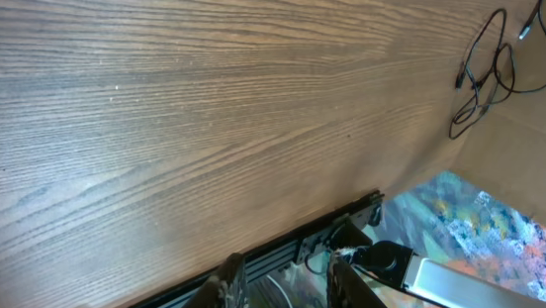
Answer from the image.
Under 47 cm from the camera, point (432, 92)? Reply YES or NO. NO
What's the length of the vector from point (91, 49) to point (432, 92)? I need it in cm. Approx. 58 cm
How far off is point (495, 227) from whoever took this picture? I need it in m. Approx. 0.90 m
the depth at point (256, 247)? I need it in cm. Approx. 51 cm
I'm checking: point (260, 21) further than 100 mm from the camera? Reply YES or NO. YES
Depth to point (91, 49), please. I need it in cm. Approx. 24 cm
